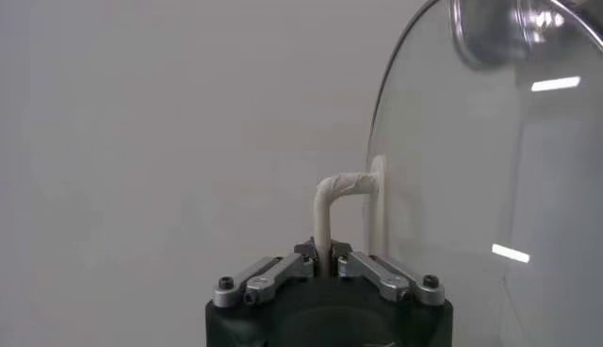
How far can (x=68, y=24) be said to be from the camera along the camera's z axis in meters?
0.542

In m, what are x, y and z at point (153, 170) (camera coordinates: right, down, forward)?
(-0.277, -0.008, 0.570)

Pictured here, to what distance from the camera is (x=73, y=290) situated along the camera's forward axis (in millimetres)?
587

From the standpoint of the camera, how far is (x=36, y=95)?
557 millimetres

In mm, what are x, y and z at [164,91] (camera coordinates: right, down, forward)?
(-249, -148, 554)

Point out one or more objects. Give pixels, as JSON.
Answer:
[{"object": "lid", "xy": [491, 169]}]

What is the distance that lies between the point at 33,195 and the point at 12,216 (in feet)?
0.190

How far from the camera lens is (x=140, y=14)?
1.764ft

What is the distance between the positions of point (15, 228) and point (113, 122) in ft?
0.920

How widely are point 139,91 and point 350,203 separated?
0.431 m

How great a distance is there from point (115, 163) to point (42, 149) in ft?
0.449

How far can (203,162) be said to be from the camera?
0.564 m

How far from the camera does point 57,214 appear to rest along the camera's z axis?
0.576m

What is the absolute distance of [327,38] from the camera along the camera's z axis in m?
0.538

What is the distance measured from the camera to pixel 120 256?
22.84 inches
